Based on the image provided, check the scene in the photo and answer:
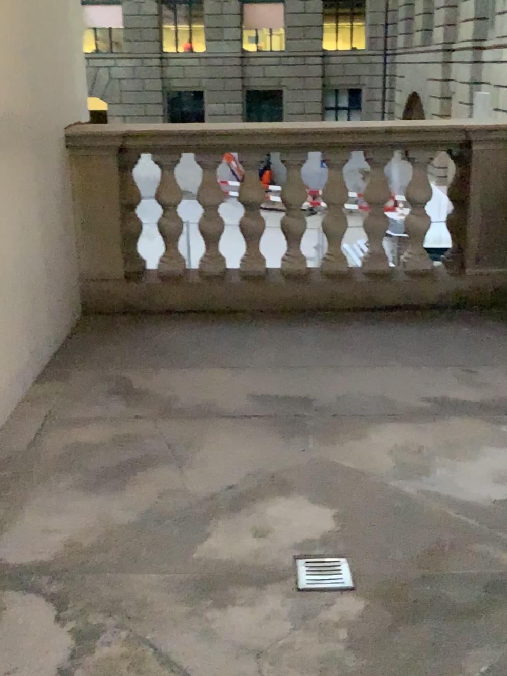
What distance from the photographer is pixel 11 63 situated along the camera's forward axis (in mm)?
3250

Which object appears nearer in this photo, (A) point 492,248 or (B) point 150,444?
(B) point 150,444

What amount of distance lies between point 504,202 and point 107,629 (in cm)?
311

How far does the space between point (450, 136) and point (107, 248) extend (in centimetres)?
191

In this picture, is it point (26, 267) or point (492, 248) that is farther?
point (492, 248)

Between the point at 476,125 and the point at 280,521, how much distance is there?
8.39 feet

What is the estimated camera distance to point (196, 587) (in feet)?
7.07

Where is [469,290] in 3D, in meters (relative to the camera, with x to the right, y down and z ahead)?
(1.16, -0.25, 4.38)

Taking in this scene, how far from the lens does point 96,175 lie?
4.23 meters

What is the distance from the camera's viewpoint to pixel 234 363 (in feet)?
11.9

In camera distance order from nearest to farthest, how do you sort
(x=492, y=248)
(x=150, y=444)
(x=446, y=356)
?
(x=150, y=444), (x=446, y=356), (x=492, y=248)

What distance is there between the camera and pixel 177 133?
4.14m

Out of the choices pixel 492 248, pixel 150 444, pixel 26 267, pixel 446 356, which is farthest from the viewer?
pixel 492 248

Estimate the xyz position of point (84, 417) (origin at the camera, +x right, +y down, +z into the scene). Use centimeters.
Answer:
(-64, 30, 312)

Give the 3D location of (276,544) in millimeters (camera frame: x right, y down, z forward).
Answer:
(66, 574, 2336)

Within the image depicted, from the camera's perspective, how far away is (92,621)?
2032 millimetres

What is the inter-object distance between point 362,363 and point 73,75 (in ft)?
6.83

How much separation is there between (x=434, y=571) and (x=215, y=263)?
2.56m

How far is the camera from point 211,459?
2.81 meters

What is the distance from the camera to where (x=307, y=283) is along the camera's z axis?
4.40m

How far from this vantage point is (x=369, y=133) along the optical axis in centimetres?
412

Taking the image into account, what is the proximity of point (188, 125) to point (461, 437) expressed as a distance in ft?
7.09

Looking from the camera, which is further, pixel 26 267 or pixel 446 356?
pixel 446 356
